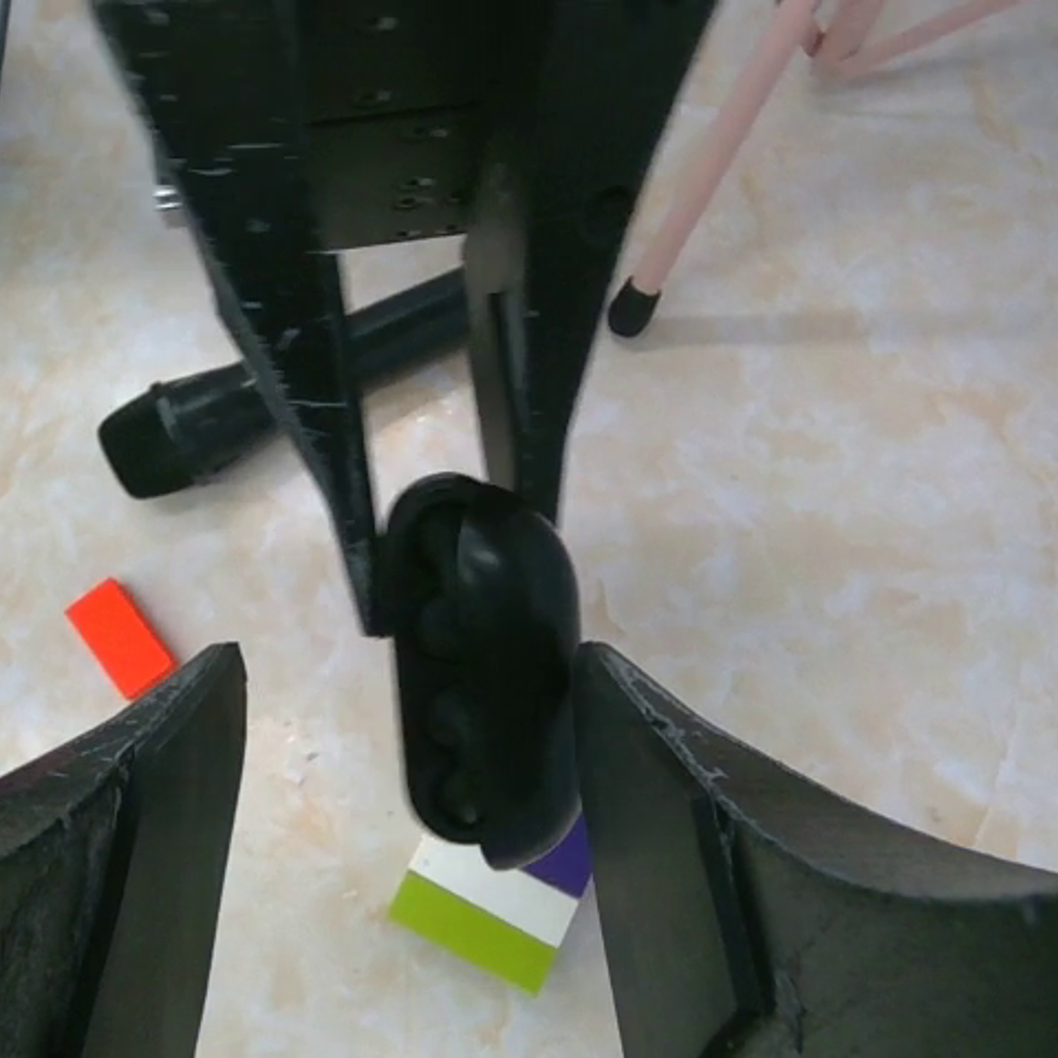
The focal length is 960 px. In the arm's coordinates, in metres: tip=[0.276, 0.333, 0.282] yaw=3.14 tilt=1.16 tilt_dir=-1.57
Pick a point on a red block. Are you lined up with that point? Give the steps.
Red block: at (106, 616)
Where the gripper would land if lowered straight down: (411, 681)
Gap right in the image ≈ -0.138 m
Gap up in the image ≈ 0.063 m
Image right, in the arm's axes = (cos(yaw), sin(yaw)) = (cos(3.14), sin(3.14)) = (-1.000, 0.002)
Image up, in the arm's axes = (-sin(yaw), cos(yaw)) = (-0.002, -1.000)
Move = gap right × image right + gap up × image up = -0.138 × (-1.000, 0.002) + 0.063 × (-0.002, -1.000) = (0.138, -0.063) m
Target = tip + move = (0.276, 0.333) + (0.138, -0.063) = (0.414, 0.270) m
Length of the move = √(0.138² + (-0.063)²) = 0.152 m
Lined up (within 0.02 m)? 0.152 ≥ 0.02, so no
